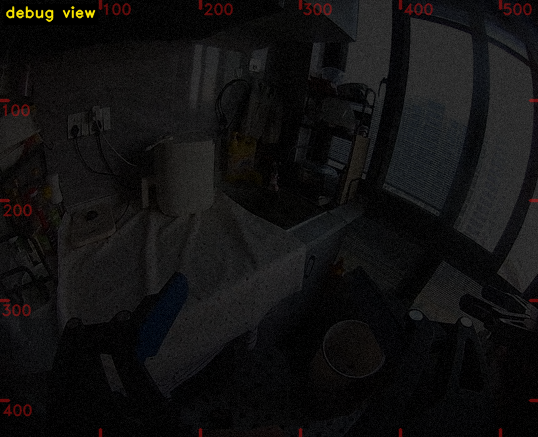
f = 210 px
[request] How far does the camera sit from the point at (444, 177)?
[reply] 26.1 in
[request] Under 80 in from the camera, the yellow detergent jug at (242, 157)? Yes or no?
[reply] Yes
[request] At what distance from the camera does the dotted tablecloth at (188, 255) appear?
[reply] 20.1 in
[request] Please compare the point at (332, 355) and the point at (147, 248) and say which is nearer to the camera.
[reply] The point at (147, 248)
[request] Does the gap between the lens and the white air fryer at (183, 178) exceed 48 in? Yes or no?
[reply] No
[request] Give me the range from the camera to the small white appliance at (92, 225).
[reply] 19.3 in
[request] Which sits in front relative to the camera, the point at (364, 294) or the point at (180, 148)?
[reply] The point at (364, 294)
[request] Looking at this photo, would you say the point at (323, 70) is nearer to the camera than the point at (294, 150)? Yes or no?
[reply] Yes
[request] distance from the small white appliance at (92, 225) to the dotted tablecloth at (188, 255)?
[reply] 14.6 in
